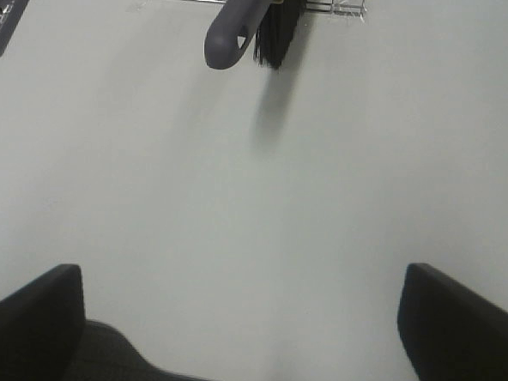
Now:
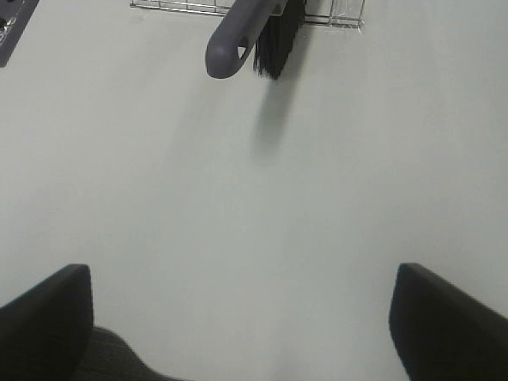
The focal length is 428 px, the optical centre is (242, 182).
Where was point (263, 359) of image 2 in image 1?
[261, 353]
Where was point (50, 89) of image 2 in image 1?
[47, 80]
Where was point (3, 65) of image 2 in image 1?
[0, 55]
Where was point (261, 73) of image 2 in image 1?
[261, 63]
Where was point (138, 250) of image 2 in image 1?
[137, 244]
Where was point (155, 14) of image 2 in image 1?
[154, 1]
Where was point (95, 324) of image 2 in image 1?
[94, 318]
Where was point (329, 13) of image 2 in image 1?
[331, 0]
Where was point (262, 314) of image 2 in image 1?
[260, 309]
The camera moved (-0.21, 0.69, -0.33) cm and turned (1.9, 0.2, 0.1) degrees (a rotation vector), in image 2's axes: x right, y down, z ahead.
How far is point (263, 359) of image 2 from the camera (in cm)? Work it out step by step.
In image 1: (261, 353)
Lens distortion: small
With the camera's turn undone = (261, 353) rotated by (-1.9, -0.2, -0.1) degrees = (260, 370)
Disparity in y = 370 - 359 = 11 px
Pixels from centre = 370 - 182 = 188 px
Depth = (focal length * move down - pixels from centre * move ahead) / disparity = (428 * 0.69 - 188 * (-0.33)) / 11 = (295.32 - (-62.04)) / 11 = 357.36 / 11 = 32.5 cm
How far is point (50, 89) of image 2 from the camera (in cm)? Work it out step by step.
In image 1: (47, 80)
Lens distortion: small
With the camera's turn undone = (47, 80) rotated by (-1.9, -0.2, -0.1) degrees = (46, 95)
Disparity in y = 95 - 89 = 6 px, too small to triangulate
Depth by eye ~ 47.4 cm
